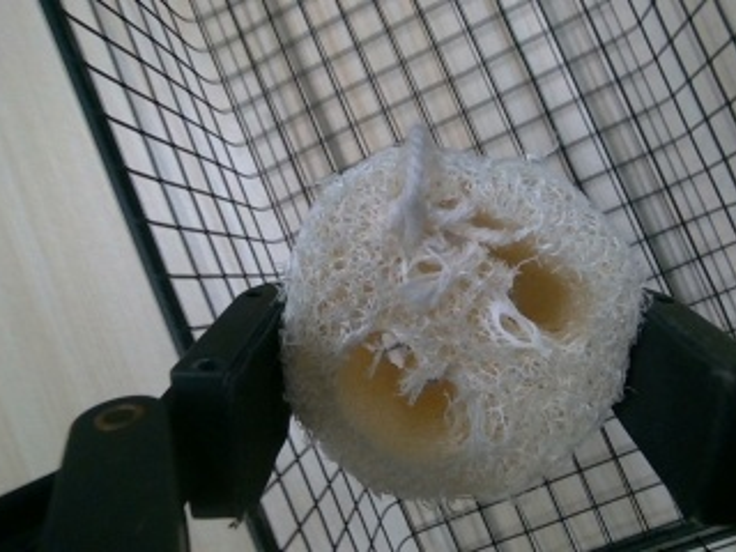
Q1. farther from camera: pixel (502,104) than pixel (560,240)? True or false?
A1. True.

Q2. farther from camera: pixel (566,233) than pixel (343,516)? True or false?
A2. False.

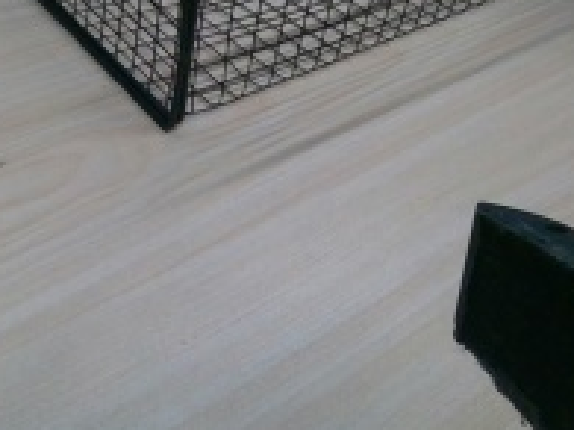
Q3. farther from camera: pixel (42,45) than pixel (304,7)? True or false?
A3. False.

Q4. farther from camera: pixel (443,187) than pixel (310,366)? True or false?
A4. True.

